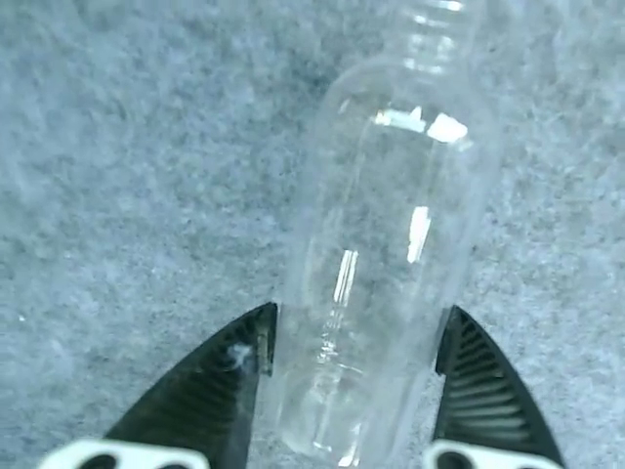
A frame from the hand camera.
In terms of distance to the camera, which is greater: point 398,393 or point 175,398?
point 398,393
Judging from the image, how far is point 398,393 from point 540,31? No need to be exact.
106 millimetres
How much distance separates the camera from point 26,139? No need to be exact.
116 millimetres
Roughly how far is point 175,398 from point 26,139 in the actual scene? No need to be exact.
80 millimetres
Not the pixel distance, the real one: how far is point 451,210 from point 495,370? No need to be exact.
46 millimetres
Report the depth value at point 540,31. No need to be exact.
108 millimetres
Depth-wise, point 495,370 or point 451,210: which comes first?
point 495,370
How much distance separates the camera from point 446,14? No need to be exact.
106 millimetres
